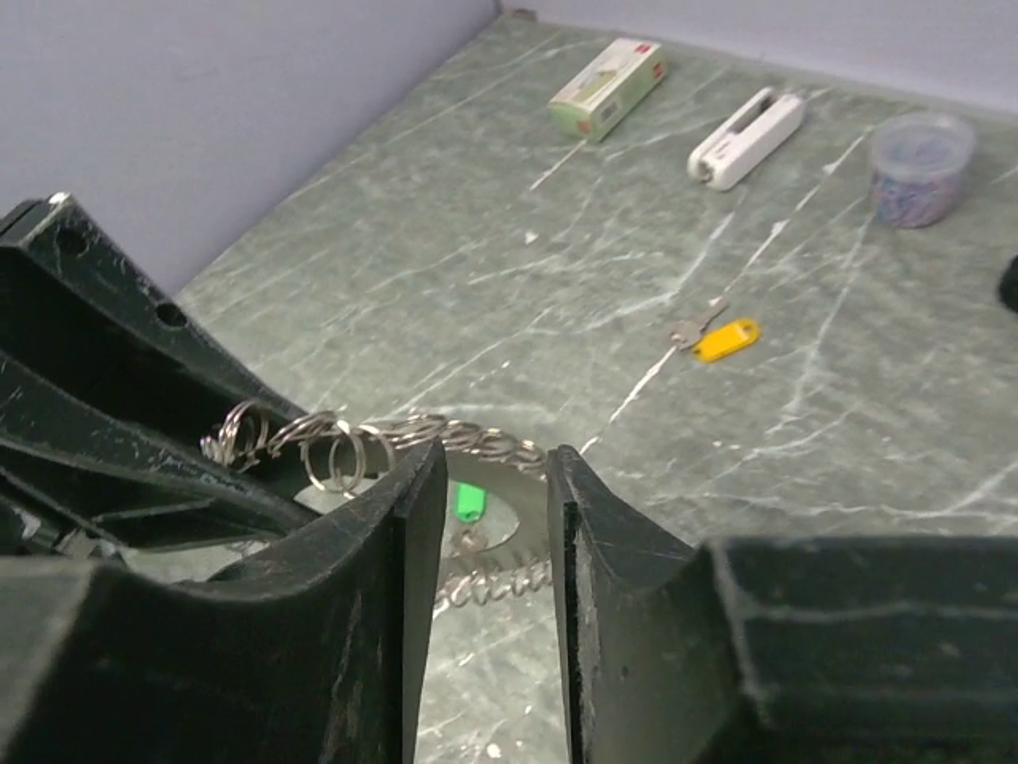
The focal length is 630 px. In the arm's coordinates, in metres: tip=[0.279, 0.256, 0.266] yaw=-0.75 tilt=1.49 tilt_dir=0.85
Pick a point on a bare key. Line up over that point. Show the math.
Bare key: at (687, 333)
Spot straight below the gripper: (659, 654)
Error right in the image ~ 0.048 m
Error up in the image ~ 0.214 m
Image right, in the arm's axes = (cos(yaw), sin(yaw)) = (cos(-0.75), sin(-0.75)) = (0.732, -0.682)
Image up, in the arm's axes = (-sin(yaw), cos(yaw)) = (0.682, 0.732)
Move = error right * image right + error up * image up = 0.048 * (0.732, -0.682) + 0.214 * (0.682, 0.732) = (0.181, 0.124) m
Target = tip + move = (0.279, 0.256) + (0.181, 0.124) = (0.460, 0.380) m
Distance to move = sqrt(0.181**2 + 0.124**2) = 0.219 m
Lined up to begin with (within 0.02 m)? 0.219 >= 0.02, so no
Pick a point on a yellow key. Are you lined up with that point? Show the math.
Yellow key: at (737, 335)
Spot straight below the gripper: (659, 654)
Error right in the image ~ 0.081 m
Error up in the image ~ 0.204 m
Image right, in the arm's axes = (cos(yaw), sin(yaw)) = (cos(-0.75), sin(-0.75)) = (0.732, -0.682)
Image up, in the arm's axes = (-sin(yaw), cos(yaw)) = (0.682, 0.732)
Move = error right * image right + error up * image up = 0.081 * (0.732, -0.682) + 0.204 * (0.682, 0.732) = (0.198, 0.094) m
Target = tip + move = (0.279, 0.256) + (0.198, 0.094) = (0.477, 0.350) m
Distance to move = sqrt(0.198**2 + 0.094**2) = 0.219 m
Lined up (within 0.02 m)? 0.219 >= 0.02, so no
